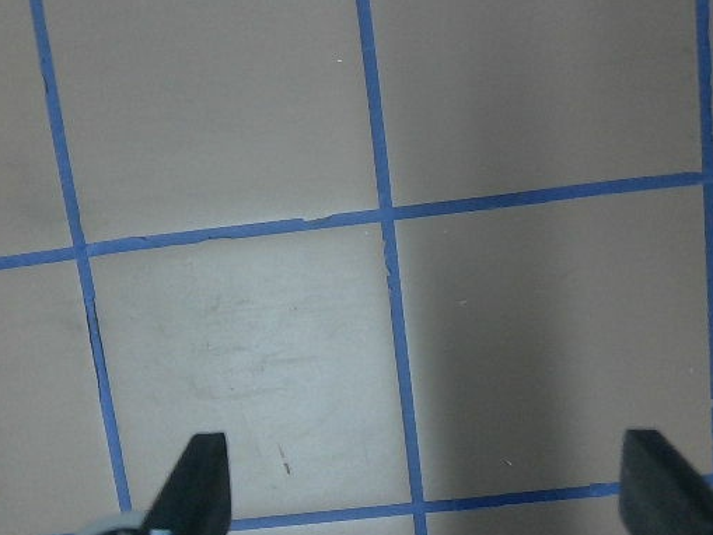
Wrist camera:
The spot at pixel (412, 3) lies at roughly 0.471 metres from the camera.
The distance of the spot at pixel (72, 129) from the spot at pixel (478, 219) is about 0.311 metres.
The z-distance from the camera to the spot at pixel (237, 342) is 0.513 metres.
Straight-line distance, the spot at pixel (237, 342) to the spot at pixel (412, 3): 0.283 metres.
Going straight from the spot at pixel (680, 146) to the spot at pixel (570, 290) covers 0.130 metres.
The camera's distance to the spot at pixel (570, 290) comes out to 0.492 metres.
